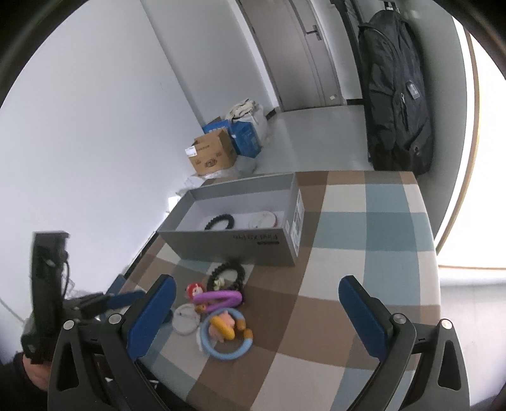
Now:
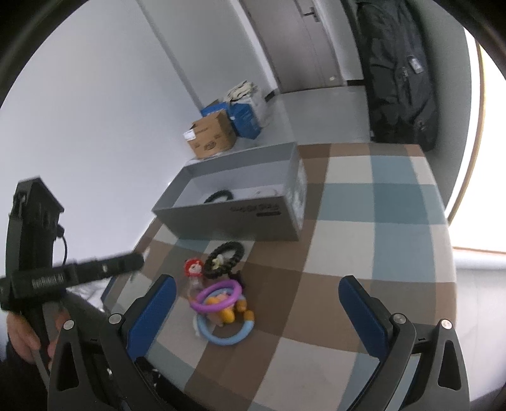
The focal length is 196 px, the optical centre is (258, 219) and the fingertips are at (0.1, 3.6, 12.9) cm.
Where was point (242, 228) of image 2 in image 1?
[242, 253]
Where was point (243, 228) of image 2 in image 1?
[243, 253]
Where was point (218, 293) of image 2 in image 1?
[220, 312]
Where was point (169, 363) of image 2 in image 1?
[172, 375]
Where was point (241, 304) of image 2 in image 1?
[241, 323]
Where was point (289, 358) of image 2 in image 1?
[284, 372]
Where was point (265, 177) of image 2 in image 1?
[265, 204]
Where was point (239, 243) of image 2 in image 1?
[240, 266]
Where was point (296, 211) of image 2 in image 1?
[294, 240]
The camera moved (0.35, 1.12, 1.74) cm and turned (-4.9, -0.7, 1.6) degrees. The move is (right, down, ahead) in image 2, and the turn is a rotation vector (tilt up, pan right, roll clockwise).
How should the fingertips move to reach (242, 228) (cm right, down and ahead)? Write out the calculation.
Match in image 1: (242, 253)
Lens distortion: small
With the camera's turn undone = (242, 253) rotated by (4.9, 0.7, -1.6) degrees = (245, 236)
Disparity in y = 236 - 228 = 8 px, too small to triangulate
Estimated depth ≈ 20.8 cm
Right of the camera = (x - centre x) · depth / focal length = (242 - 258) · 20.8 / 196 = -1.7 cm
Down from the camera = (y - centre y) · depth / focal length = (228 - 219) · 20.8 / 196 = 1.0 cm
From the fingertips = (right, down, depth) - fingertips = (-1.7, 1.0, 20.8) - (0.1, 3.6, 12.9) = (-1.8, -2.6, 7.9) cm
Between the fingers? no
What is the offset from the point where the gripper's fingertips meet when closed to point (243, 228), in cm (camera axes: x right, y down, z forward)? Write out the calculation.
Match in image 1: (243, 253)
Lens distortion: small
With the camera's turn undone = (243, 253) rotated by (4.9, 0.7, -1.6) degrees = (246, 236)
Disparity in y = 236 - 228 = 8 px, too small to triangulate
Estimated depth ≈ 20.7 cm
Right of the camera = (x - centre x) · depth / focal length = (243 - 258) · 20.7 / 196 = -1.6 cm
Down from the camera = (y - centre y) · depth / focal length = (228 - 219) · 20.7 / 196 = 1.0 cm
From the fingertips = (right, down, depth) - fingertips = (-1.6, 1.0, 20.7) - (0.1, 3.6, 12.9) = (-1.7, -2.6, 7.8) cm
Between the fingers? no
